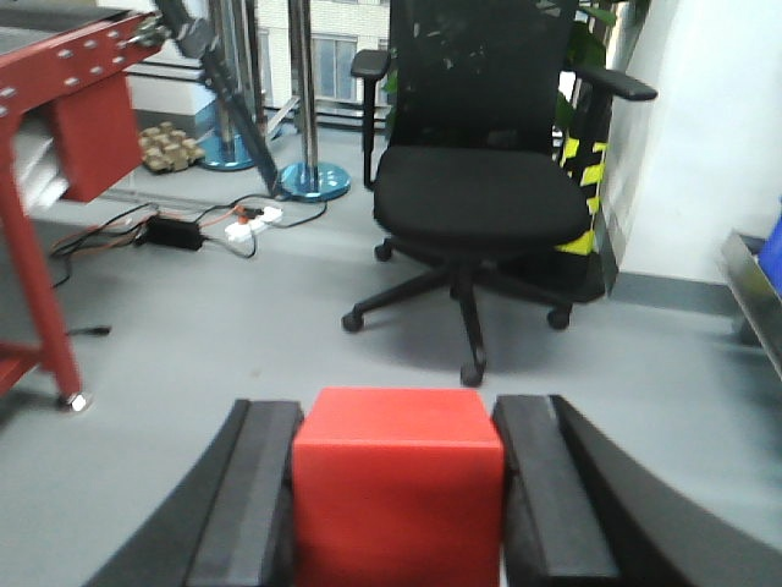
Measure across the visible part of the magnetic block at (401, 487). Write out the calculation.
Real size ≈ 3.2 cm
Edge pixels: (293, 487), (502, 487)
Size in pixels = 502 - 293 = 209 px
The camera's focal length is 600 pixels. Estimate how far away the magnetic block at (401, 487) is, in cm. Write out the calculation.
Depth = focal length * real size / size in pixels = 600 * 3.2 / 209 = 9.2 cm
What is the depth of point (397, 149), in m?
1.609
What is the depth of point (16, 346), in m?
1.348
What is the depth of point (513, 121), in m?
1.628
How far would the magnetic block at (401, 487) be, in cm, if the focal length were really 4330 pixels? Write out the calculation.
Depth = focal length * real size / size in pixels = 4330 * 3.2 / 209 = 66.3 cm
